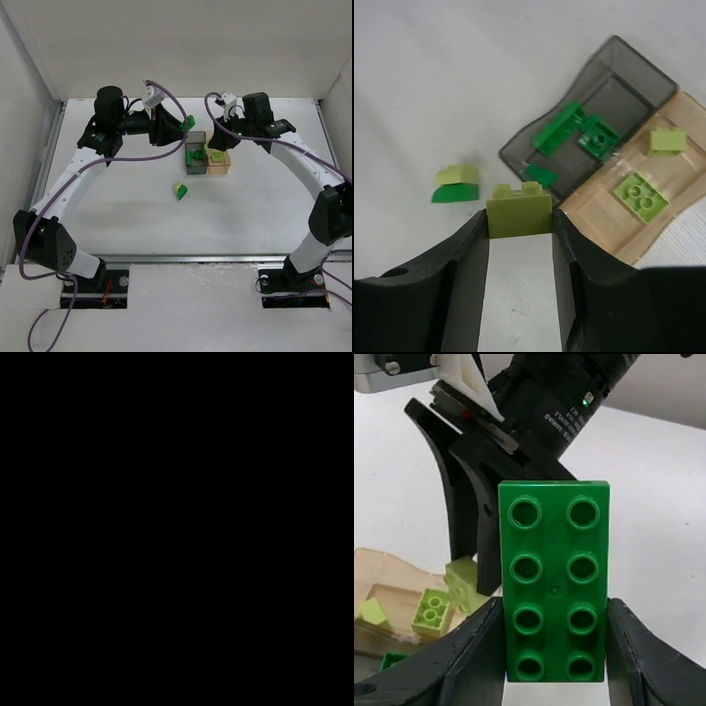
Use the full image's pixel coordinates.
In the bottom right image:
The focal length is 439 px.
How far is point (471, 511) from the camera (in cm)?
30.1
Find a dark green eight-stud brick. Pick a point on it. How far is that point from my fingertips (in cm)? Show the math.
Where the fingertips would meet: pixel (554, 606), depth ≈ 14.9 cm
Dark green eight-stud brick: pixel (554, 579), depth ≈ 12.6 cm
Forward = object depth − fingertip depth = 12.6 − 14.9 = -2.3 cm
Right of the fingertips ≈ 0.1 cm
Down from the fingertips ≈ -1.0 cm
Distance = √(forward² + right² + down²) = √((-2.3)² + 0.1² + (-1.0)²) = 2.5 cm
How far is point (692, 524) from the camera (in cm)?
63.1
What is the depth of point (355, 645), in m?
0.464
